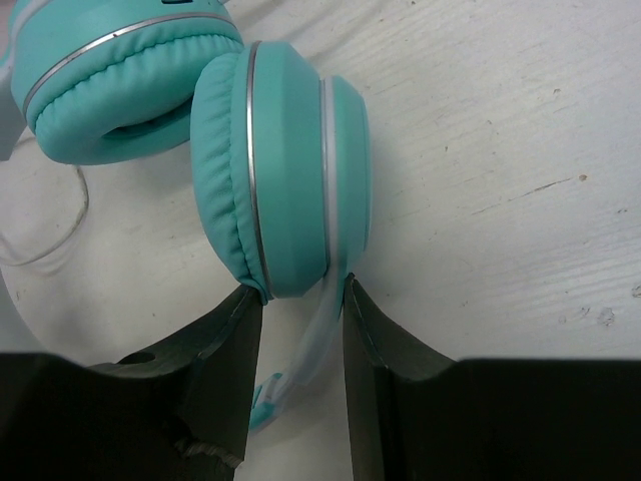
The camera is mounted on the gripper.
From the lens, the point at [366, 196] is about 12.7 centimetres away.
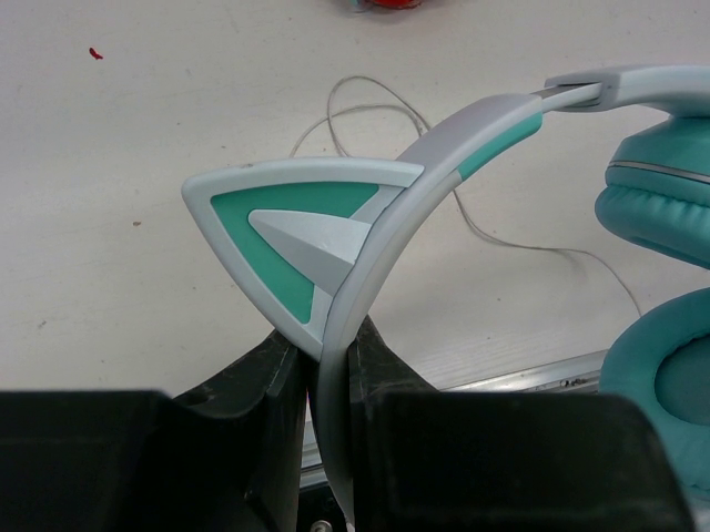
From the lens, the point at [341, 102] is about 42.3 centimetres away.
